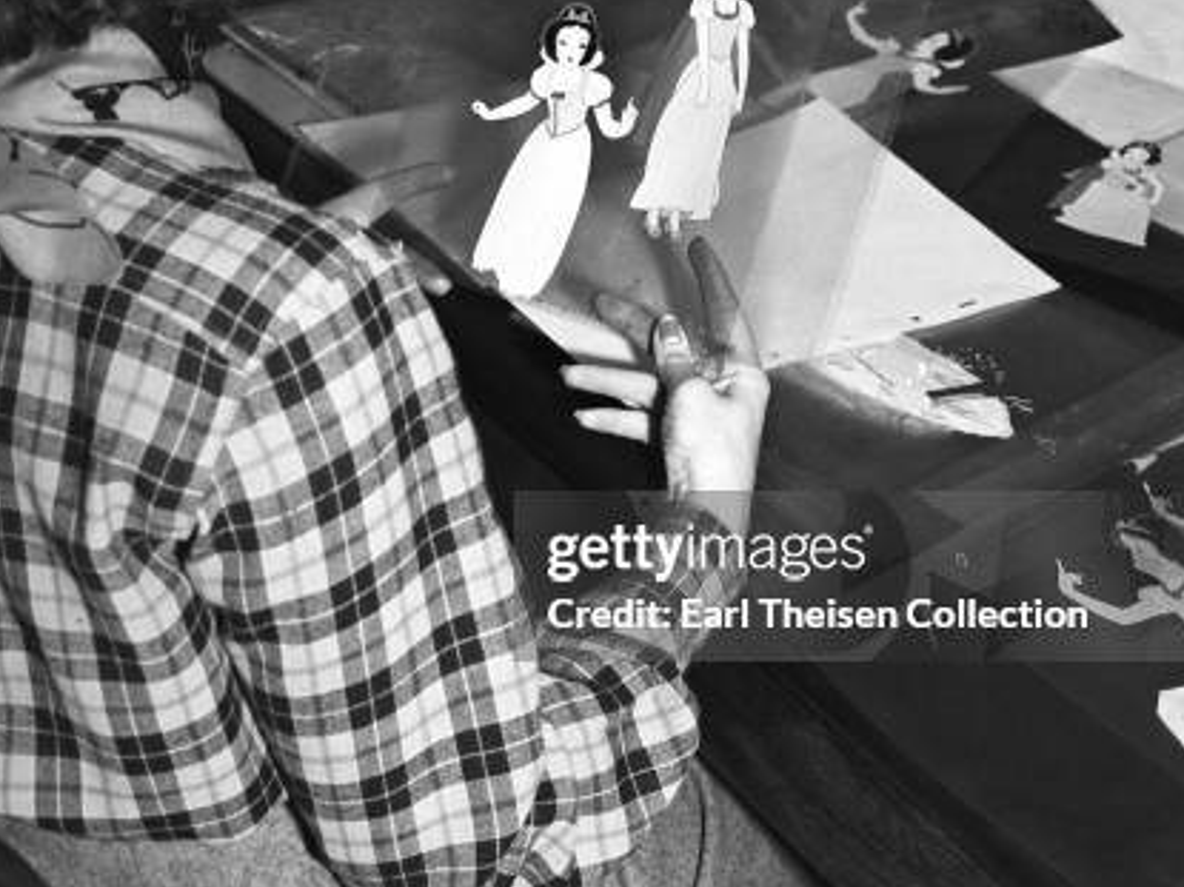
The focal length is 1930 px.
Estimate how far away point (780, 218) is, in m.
1.02
